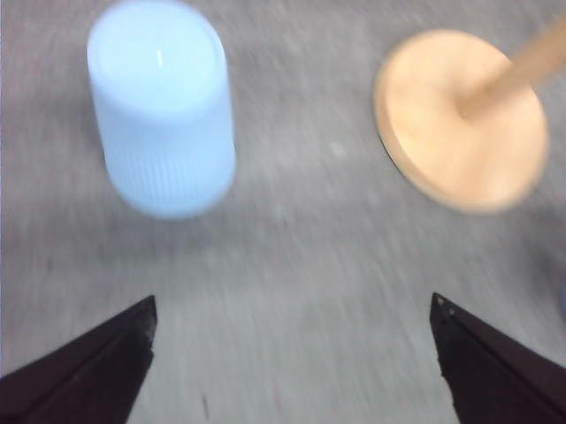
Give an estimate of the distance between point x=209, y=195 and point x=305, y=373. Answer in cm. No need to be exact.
13cm
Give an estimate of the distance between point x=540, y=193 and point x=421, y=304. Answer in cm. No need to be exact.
15cm
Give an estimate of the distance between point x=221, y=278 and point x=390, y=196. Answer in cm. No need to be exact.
14cm
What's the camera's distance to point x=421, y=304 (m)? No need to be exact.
0.29m
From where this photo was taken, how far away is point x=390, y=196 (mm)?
309mm
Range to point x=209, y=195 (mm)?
262mm
